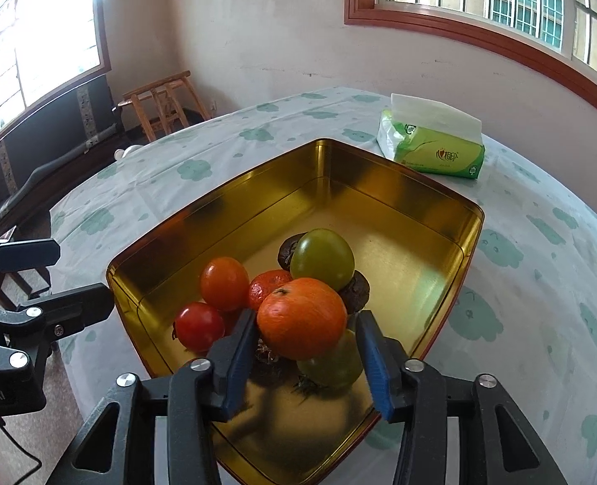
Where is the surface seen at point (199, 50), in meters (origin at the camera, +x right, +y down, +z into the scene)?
(-0.824, -1.581, 1.566)

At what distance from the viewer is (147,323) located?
0.162 metres

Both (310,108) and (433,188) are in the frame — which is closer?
(433,188)

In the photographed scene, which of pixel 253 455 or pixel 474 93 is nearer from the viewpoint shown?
pixel 253 455

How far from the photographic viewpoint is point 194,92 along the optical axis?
1155mm

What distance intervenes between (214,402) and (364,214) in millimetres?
209

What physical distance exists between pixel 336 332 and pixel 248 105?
167.0cm

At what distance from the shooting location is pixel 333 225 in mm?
228

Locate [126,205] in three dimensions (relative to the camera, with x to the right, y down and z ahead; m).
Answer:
(-0.217, -0.047, 0.269)

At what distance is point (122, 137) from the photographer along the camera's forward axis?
5.214 ft

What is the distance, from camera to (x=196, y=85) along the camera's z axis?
1892mm

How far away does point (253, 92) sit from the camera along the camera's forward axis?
1350 mm

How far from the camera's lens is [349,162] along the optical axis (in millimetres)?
245

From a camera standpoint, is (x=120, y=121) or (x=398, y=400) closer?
(x=398, y=400)

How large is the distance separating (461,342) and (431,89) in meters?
0.799

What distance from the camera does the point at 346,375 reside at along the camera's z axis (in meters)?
0.116

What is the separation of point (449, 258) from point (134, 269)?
0.828 ft

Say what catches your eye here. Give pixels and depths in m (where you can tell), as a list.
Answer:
- green tomato (330, 363): 0.116 m
- cloud-print tablecloth (556, 258)
- gold tin (405, 200): 0.223 m
- mandarin (302, 318): 0.100 m
- round orange-red fruit (224, 283): 0.154 m
